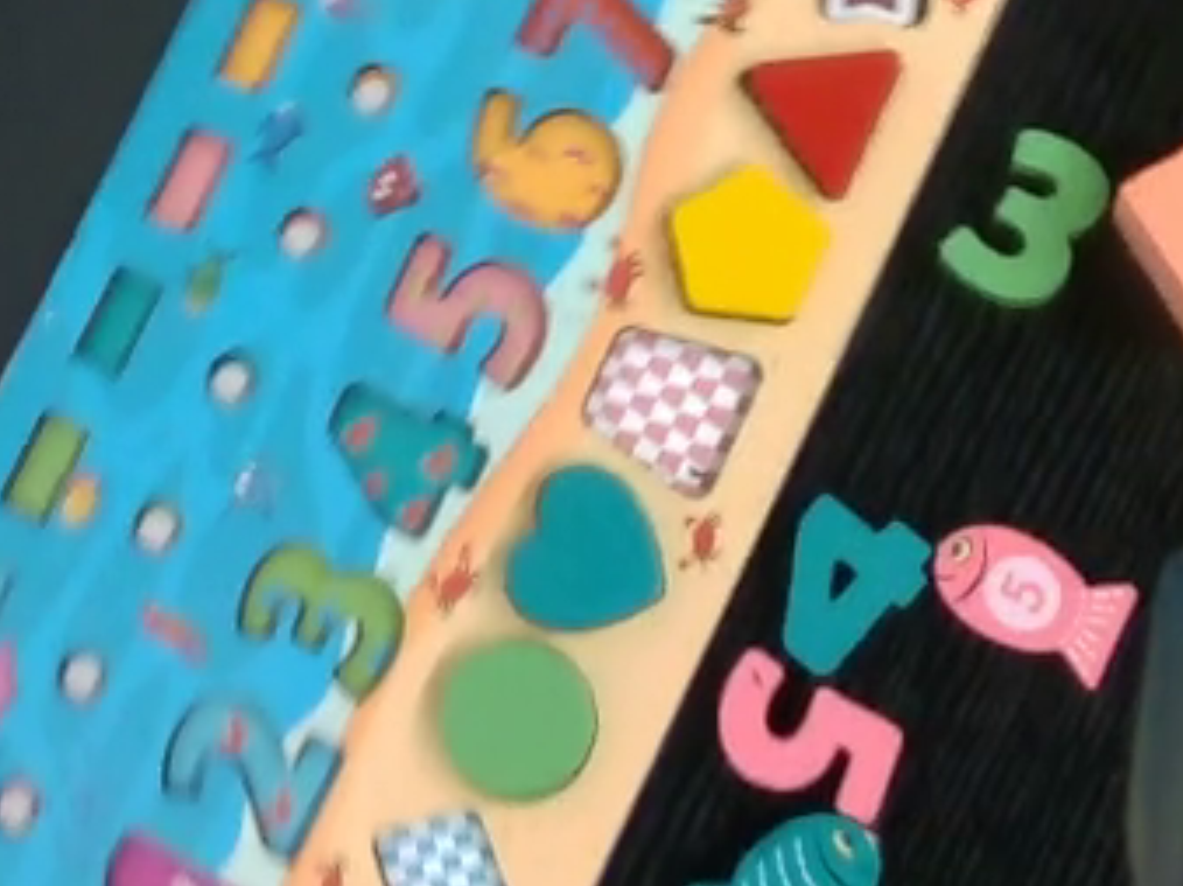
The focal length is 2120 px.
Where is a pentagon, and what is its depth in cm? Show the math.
Location: (750, 236)
Edges: (673, 243), (827, 243)
Size in the image = 827 - 673 = 154 px
Real size ~ 3.4 cm
Depth = focal length * real size / size in the image = 2120 * 3.4 / 154 = 46.8 cm
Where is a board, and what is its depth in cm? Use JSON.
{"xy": [71, 348], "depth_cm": 51.5}
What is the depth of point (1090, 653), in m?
0.441
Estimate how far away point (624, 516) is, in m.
0.469
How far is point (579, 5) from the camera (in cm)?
50.5
